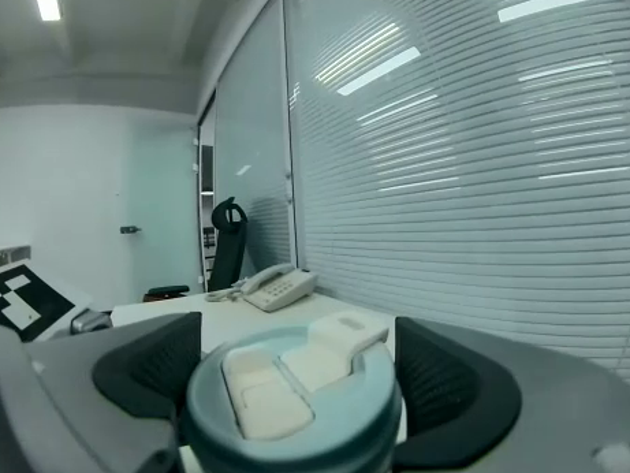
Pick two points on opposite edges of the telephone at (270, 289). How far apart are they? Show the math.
Real span ≈ 20.9 cm
Endpoints: (247, 301), (306, 272)
Apparent span = √((306 - 247)² + (301 - 272)²) = 66 px
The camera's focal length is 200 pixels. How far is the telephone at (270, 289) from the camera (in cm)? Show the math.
Depth = focal length × real span / apparent span = 200 × 20.9 / 66 = 63.3 cm
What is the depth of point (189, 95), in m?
2.431
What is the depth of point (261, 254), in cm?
105.7
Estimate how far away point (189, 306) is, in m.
0.566
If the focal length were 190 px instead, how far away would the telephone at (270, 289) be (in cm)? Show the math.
Depth = focal length × real span / apparent span = 190 × 20.9 / 66 = 60.2 cm
